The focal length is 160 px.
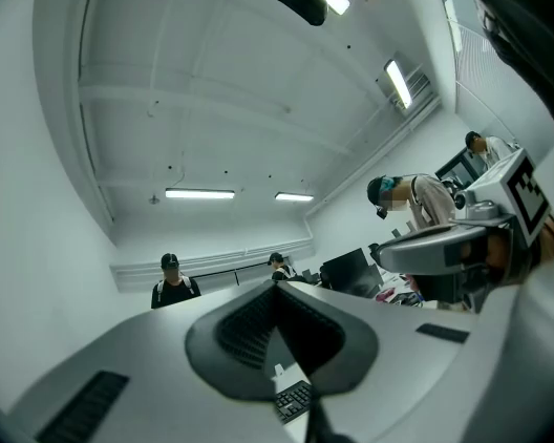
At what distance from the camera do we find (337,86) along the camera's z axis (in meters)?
2.000

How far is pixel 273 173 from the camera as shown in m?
3.417

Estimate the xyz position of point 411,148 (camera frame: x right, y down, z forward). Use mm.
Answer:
(2906, -1466, 2573)

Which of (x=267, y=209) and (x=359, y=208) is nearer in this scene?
(x=359, y=208)

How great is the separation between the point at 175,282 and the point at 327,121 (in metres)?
3.497

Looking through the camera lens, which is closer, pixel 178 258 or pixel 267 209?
pixel 178 258

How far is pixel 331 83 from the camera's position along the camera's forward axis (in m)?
1.928

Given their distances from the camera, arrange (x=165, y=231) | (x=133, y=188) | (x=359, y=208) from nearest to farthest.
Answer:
(x=133, y=188), (x=165, y=231), (x=359, y=208)

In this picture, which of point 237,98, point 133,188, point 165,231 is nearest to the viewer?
point 237,98

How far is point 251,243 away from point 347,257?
9.748ft

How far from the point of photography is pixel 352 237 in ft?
12.617

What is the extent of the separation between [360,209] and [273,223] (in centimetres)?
233.6

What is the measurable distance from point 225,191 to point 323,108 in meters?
2.301

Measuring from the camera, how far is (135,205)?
8.243 feet

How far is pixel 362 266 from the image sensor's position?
123.0 centimetres

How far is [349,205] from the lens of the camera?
3.890 metres

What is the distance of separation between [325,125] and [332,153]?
914 mm

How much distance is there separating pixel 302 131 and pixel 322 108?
56.6 cm

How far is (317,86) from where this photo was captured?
76.29 inches

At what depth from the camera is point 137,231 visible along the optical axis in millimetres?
2581

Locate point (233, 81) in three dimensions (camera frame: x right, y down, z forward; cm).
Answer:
(-55.6, -182.1, 154.4)

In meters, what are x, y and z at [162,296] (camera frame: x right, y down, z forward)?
(-1.177, 0.815, 1.355)

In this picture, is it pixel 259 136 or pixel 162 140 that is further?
pixel 259 136
